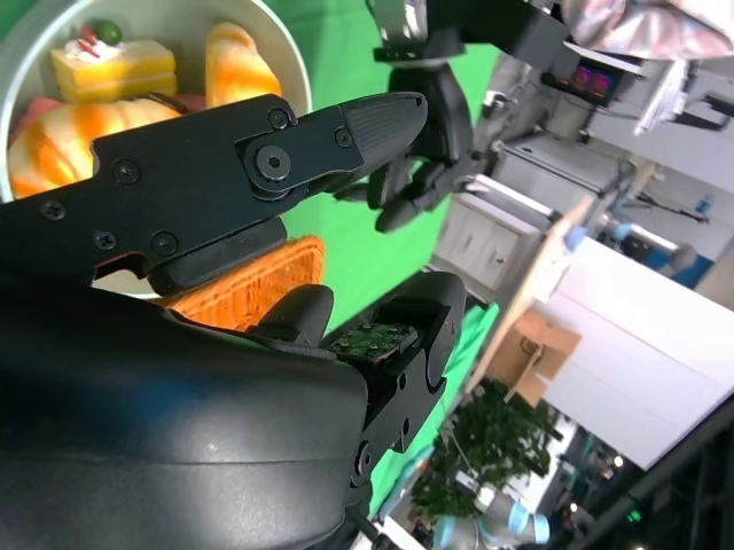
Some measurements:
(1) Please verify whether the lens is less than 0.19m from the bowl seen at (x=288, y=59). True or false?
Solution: False
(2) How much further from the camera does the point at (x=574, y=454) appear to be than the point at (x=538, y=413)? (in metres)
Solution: 1.03
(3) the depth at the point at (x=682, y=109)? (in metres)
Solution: 1.75
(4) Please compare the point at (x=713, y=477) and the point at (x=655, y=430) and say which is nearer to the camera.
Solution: point at (x=655, y=430)
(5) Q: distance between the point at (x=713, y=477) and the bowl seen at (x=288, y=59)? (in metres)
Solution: 3.52
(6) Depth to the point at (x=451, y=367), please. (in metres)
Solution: 1.11
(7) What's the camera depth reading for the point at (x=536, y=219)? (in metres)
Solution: 1.70
